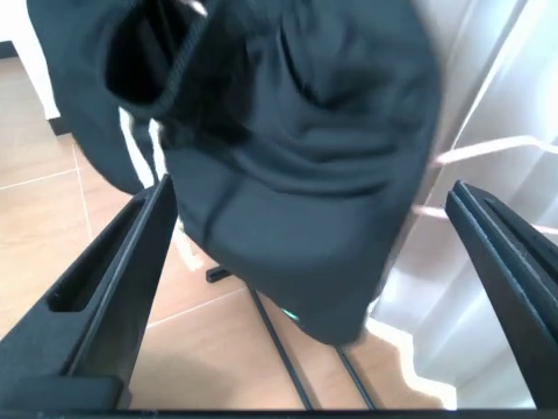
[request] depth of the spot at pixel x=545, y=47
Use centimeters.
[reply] about 52.2 cm
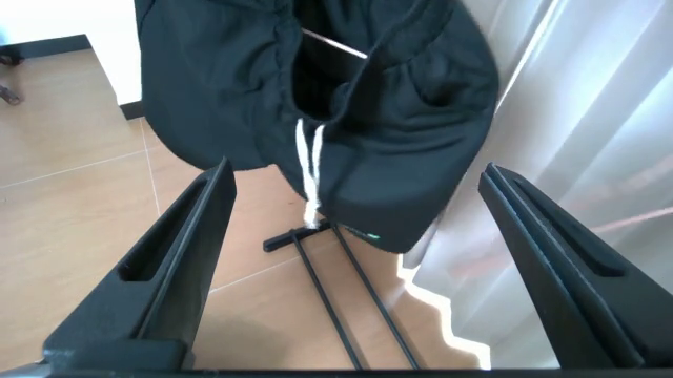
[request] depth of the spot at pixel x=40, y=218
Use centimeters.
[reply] about 132.0 cm
